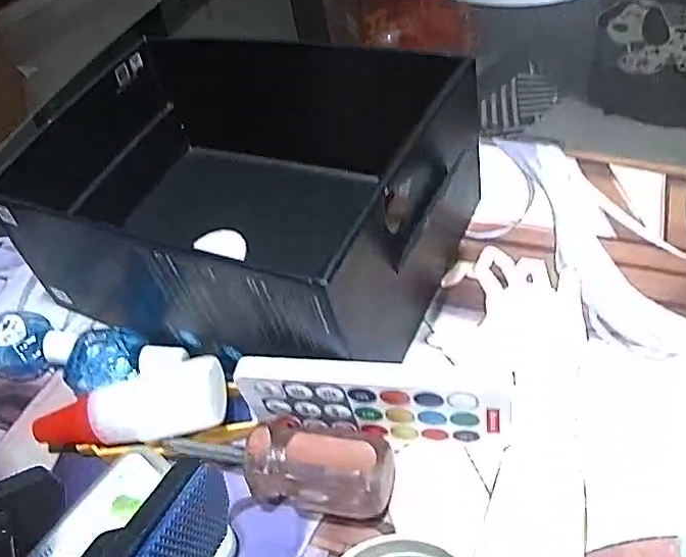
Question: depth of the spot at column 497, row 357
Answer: about 21.8 cm

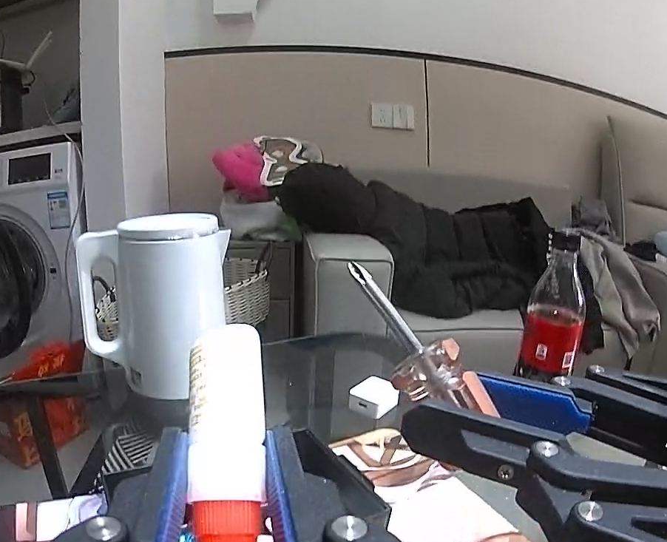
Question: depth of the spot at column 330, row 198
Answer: about 126.5 cm

